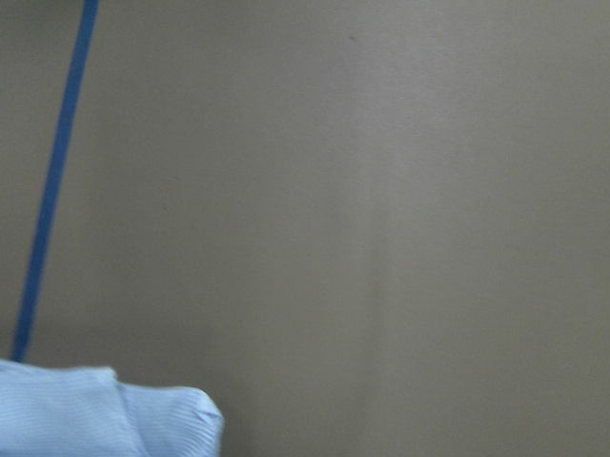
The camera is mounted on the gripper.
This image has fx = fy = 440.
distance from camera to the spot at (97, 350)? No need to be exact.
about 27 cm
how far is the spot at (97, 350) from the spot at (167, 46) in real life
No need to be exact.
about 21 cm
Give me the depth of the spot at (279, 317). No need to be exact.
about 28 cm
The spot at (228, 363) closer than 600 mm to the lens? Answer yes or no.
yes
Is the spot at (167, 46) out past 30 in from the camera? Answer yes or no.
no
